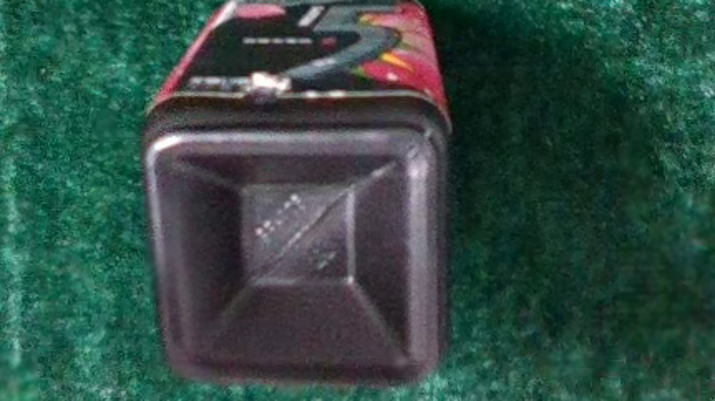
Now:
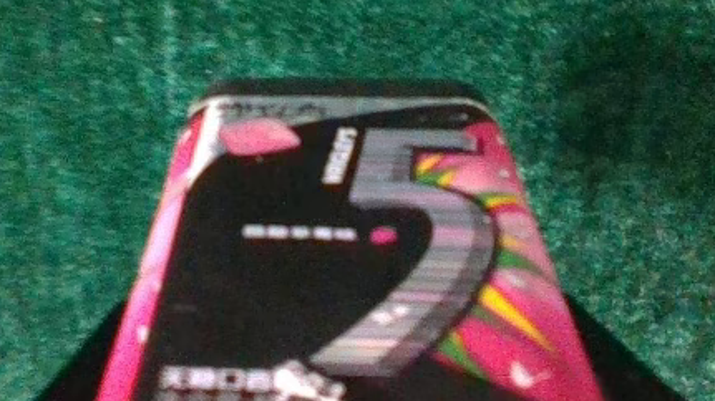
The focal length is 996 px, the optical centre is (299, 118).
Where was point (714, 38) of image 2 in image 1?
[587, 12]
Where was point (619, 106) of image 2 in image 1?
[496, 93]
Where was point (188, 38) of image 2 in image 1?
[18, 33]
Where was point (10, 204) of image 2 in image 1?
out of view
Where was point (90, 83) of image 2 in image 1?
out of view
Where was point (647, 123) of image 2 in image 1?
[527, 111]
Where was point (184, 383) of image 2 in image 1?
moved
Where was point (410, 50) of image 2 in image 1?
hidden
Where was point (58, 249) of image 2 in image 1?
out of view
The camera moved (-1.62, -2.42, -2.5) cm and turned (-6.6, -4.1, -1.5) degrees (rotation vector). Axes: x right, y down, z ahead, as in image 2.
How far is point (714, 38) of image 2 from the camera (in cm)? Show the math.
In image 1: (587, 12)
Lens distortion: small
Without the rotation = (587, 12) rotated by (6.6, 4.1, 1.5) degrees = (677, -101)
Disparity in y = -101 - 38 = -139 px
Pixels from centre = -101 - 118 = -219 px
Depth = (focal length * move down - pixels from centre * move ahead) / disparity = (996 * (-2.42) - (-219) * (-2.5)) / (-139) = (-2410.32 - 547.5) / (-139) = -2957.82 / (-139) = 21.3 cm
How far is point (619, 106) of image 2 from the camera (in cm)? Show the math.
In image 1: (496, 93)
Lens distortion: small
Without the rotation = (496, 93) rotated by (6.6, 4.1, 1.5) degrees = (576, -18)
Disparity in y = -18 - 106 = -124 px
Pixels from centre = -18 - 118 = -136 px
Depth = (focal length * move down - pixels from centre * move ahead) / disparity = (996 * (-2.42) - (-136) * (-2.5)) / (-124) = (-2410.32 - 340) / (-124) = -2750.32 / (-124) = 22.2 cm
